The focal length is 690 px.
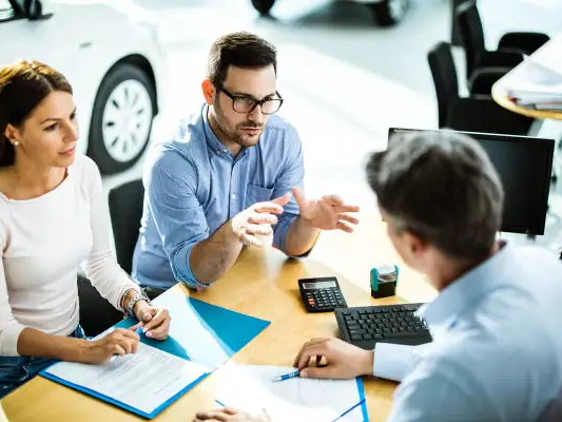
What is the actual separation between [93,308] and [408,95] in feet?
13.6

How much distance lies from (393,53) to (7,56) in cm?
428

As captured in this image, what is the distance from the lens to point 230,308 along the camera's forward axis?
2.00 metres

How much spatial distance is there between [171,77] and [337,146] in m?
1.95

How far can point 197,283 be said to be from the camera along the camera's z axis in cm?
206

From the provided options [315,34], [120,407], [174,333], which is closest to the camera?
[120,407]

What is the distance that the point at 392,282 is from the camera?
6.69 ft

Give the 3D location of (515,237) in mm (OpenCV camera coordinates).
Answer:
(1268, 146, 3747)

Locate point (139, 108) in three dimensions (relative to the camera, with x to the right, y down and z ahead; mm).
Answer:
(-928, -675, 4537)

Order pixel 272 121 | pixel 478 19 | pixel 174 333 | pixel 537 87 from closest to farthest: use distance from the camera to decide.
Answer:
pixel 174 333, pixel 272 121, pixel 537 87, pixel 478 19

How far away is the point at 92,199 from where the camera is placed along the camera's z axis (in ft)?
7.06

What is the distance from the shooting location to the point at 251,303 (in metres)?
2.02

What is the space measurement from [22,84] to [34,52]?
2029 mm

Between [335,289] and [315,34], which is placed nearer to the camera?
[335,289]

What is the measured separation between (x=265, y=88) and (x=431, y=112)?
3.52 m

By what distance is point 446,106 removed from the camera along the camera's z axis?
4.01m

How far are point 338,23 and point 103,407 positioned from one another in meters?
7.08

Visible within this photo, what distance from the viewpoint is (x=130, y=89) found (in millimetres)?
4388

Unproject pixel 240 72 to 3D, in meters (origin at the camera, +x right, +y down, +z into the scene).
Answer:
(-0.13, -0.44, 2.17)

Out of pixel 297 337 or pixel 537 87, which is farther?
pixel 537 87

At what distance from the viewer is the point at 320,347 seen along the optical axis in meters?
1.72

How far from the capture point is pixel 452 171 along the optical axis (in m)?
1.23

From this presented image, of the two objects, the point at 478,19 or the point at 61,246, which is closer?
the point at 61,246
